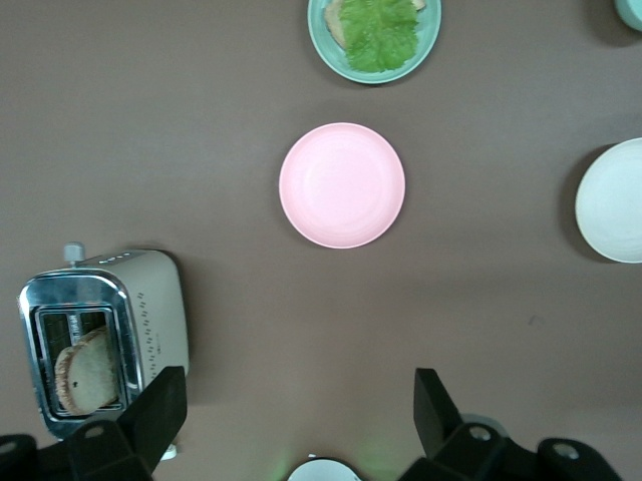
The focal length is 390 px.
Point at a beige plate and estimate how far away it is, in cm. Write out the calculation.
Position in the image: (612, 200)
Opposite edges: (608, 149), (608, 258)
Apparent size = 258 − 149 = 109 px
Physical size ≈ 16.7 cm
Distance = focal length × physical size ÷ apparent size = 390 × 16.7 ÷ 109 = 59.8 cm
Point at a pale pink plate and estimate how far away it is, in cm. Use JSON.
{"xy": [341, 184], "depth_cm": 63.6}
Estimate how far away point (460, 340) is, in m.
0.671
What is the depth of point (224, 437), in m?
0.713
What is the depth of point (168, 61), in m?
0.620
